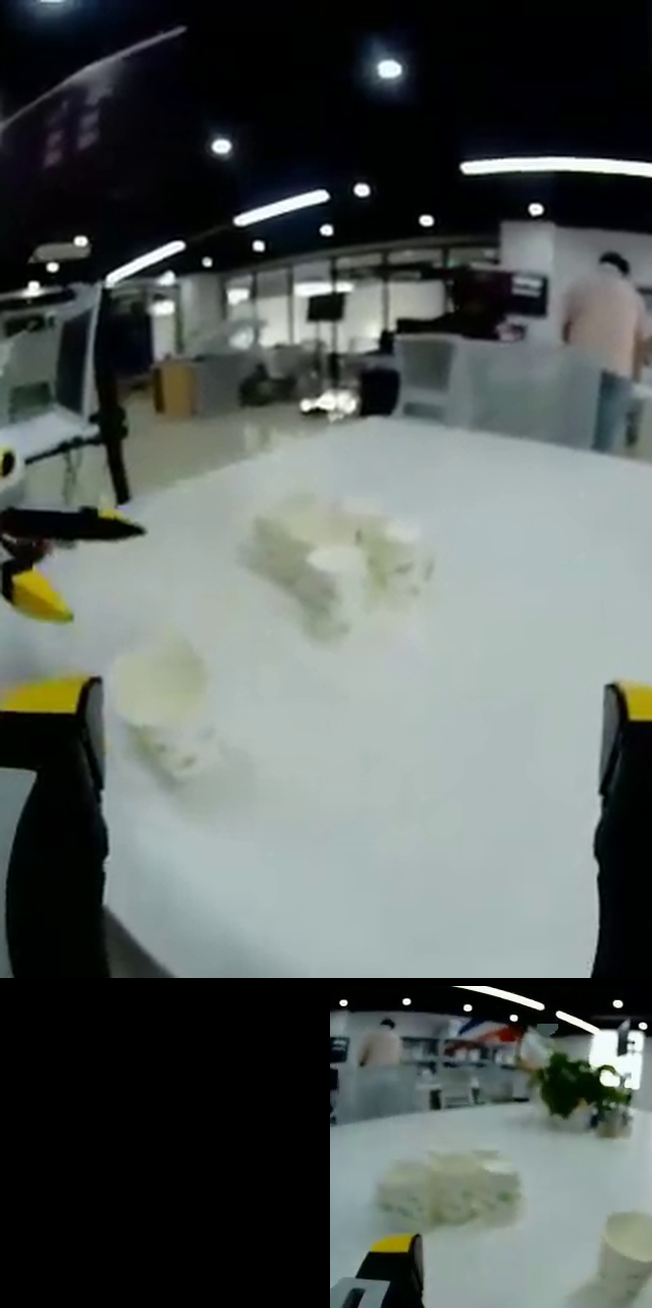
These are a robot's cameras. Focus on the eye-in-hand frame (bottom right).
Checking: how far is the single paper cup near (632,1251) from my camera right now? I'd say 13.0cm.
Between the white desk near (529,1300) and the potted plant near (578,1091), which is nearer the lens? the white desk
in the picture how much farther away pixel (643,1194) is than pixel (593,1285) Just about 16.0cm.
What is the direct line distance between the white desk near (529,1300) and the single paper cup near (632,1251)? Around 11.3cm.
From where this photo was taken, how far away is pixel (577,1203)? Somewhere near 33.6cm.
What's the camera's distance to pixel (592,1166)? Approximately 47.3cm.
